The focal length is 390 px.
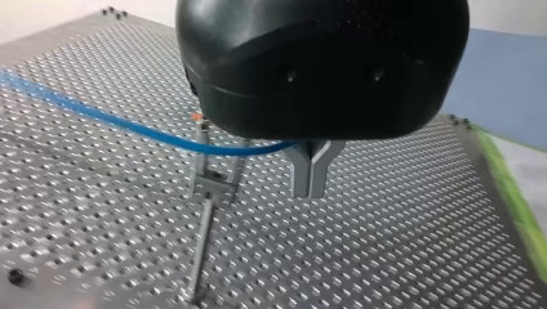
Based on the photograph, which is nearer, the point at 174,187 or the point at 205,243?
the point at 205,243

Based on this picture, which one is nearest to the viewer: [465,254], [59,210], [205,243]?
[205,243]

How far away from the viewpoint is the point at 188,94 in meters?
0.62

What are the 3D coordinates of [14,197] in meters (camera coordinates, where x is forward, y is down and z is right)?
(0.358, 0.032, -0.238)

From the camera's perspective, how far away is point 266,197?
45.3 centimetres

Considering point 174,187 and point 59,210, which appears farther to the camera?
point 174,187

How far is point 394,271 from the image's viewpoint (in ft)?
1.34

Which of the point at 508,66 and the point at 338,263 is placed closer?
the point at 338,263

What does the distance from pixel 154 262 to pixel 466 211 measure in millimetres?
419

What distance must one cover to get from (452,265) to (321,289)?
17.1 centimetres

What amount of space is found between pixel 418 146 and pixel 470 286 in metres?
0.32

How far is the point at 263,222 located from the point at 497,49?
1039 millimetres

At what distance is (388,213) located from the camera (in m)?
0.49

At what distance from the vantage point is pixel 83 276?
1.020ft

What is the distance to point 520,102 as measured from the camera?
101.3 centimetres

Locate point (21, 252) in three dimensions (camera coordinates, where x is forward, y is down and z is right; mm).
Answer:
(313, 72, -204)

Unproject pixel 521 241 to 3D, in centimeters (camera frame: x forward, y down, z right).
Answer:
(51.5, 10.3, 32.1)

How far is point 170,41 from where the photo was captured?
0.79 metres

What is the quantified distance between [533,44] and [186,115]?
103.4 centimetres

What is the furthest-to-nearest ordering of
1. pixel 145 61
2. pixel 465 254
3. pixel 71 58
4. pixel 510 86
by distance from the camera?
pixel 510 86 > pixel 145 61 > pixel 71 58 > pixel 465 254

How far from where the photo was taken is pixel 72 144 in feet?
1.45

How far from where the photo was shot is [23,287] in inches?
11.42

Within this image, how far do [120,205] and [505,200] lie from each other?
0.55m
